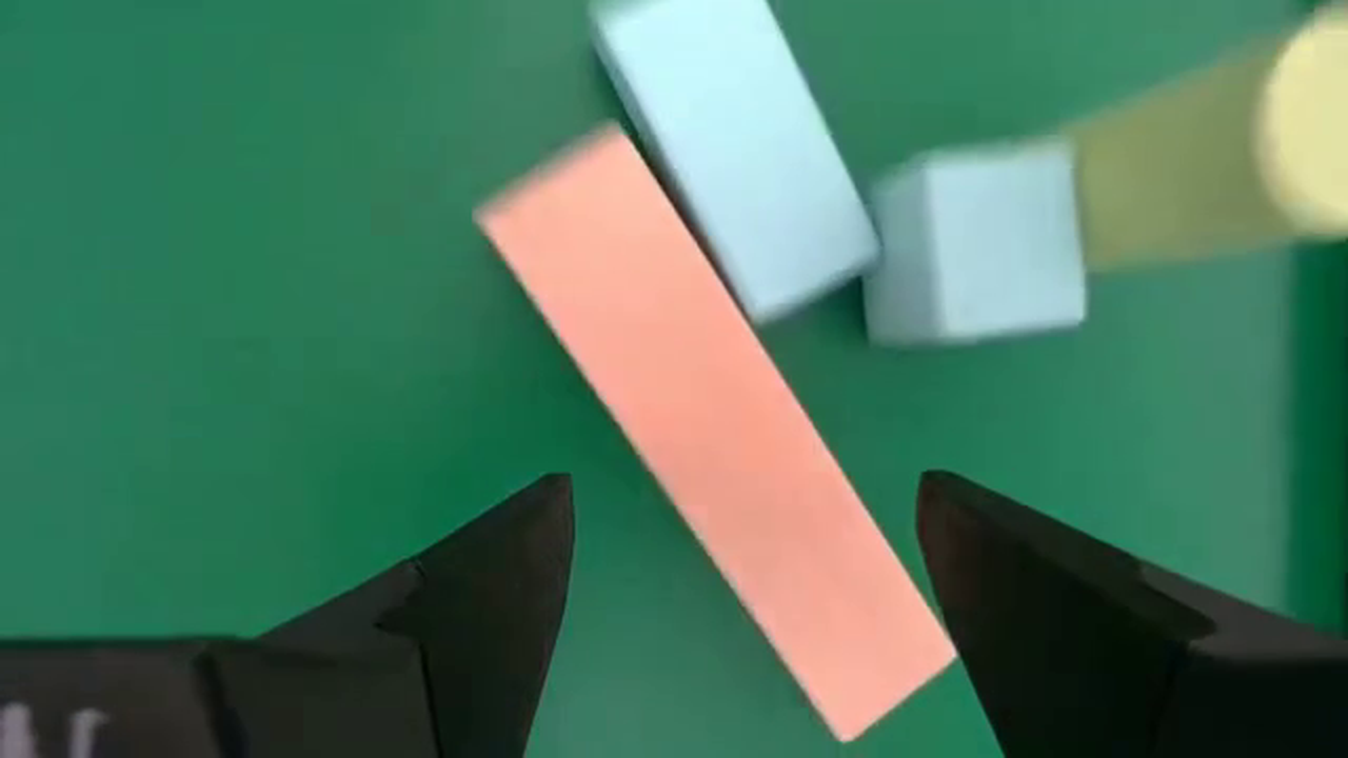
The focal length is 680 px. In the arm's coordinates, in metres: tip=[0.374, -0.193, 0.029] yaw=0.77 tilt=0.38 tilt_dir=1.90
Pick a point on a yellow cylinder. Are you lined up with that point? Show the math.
Yellow cylinder: pixel (1214, 158)
Going straight down, the gripper lands at: (722, 484)
Gap right in the picture ≈ 0.065 m
Gap up in the picture ≈ 0.051 m
Picture right, in the arm's axes = (cos(yaw), sin(yaw)) = (cos(0.77), sin(0.77)) = (0.718, 0.696)
Picture up, in the arm's axes = (-sin(yaw), cos(yaw)) = (-0.696, 0.718)
Move = gap right × picture right + gap up × picture up = 0.065 × (0.718, 0.696) + 0.051 × (-0.696, 0.718) = (0.011, 0.082) m
Goal = tip + move = (0.374, -0.193) + (0.011, 0.082) = (0.385, -0.111) m
Distance to move = √(0.011² + 0.082²) = 0.083 m
Lined up (within 0.02 m)? 0.083 ≥ 0.02, so no
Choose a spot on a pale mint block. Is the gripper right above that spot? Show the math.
Pale mint block: pixel (976, 281)
Going straight down, the gripper lands at: (722, 484)
Gap right in the picture ≈ 0.043 m
Gap up in the picture ≈ 0.036 m
Picture right, in the arm's axes = (cos(yaw), sin(yaw)) = (cos(0.77), sin(0.77)) = (0.718, 0.696)
Picture up, in the arm's axes = (-sin(yaw), cos(yaw)) = (-0.696, 0.718)
Move = gap right × picture right + gap up × picture up = 0.043 × (0.718, 0.696) + 0.036 × (-0.696, 0.718) = (0.006, 0.056) m
Goal = tip + move = (0.374, -0.193) + (0.006, 0.056) = (0.380, -0.137) m
Distance to move = √(0.006² + 0.056²) = 0.056 m
Lined up (within 0.02 m)? 0.056 ≥ 0.02, so no
